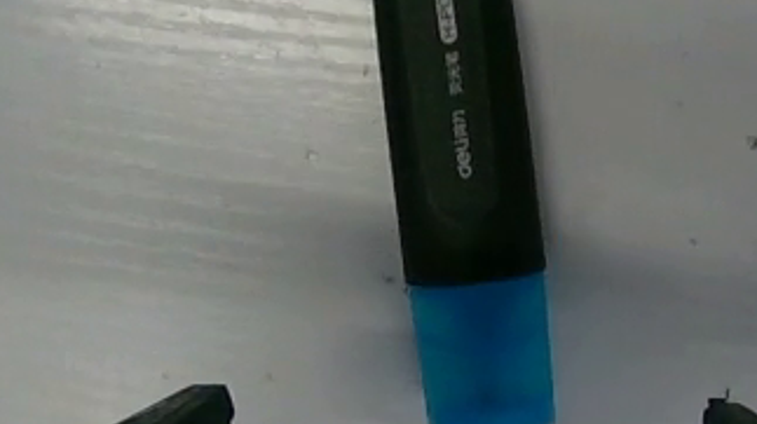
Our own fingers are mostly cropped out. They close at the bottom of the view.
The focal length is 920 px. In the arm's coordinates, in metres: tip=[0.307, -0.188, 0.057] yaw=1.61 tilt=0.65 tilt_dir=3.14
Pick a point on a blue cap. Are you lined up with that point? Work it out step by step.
Blue cap: at (479, 333)
Going straight down, the gripper lands at: (461, 364)
Error right in the image ≈ 0.003 m
Error up in the image ≈ 0.007 m
Image right, in the arm's axes = (cos(yaw), sin(yaw)) = (cos(1.61), sin(1.61)) = (-0.039, 0.999)
Image up, in the arm's axes = (-sin(yaw), cos(yaw)) = (-0.999, -0.039)
Move = error right × image right + error up × image up = 0.003 × (-0.039, 0.999) + 0.007 × (-0.999, -0.039) = (-0.007, 0.003) m
Goal = tip + move = (0.307, -0.188) + (-0.007, 0.003) = (0.300, -0.185) m
Distance to move = √((-0.007)² + 0.003²) = 0.008 m
Lined up (within 0.02 m)? 0.008 < 0.02, so yes
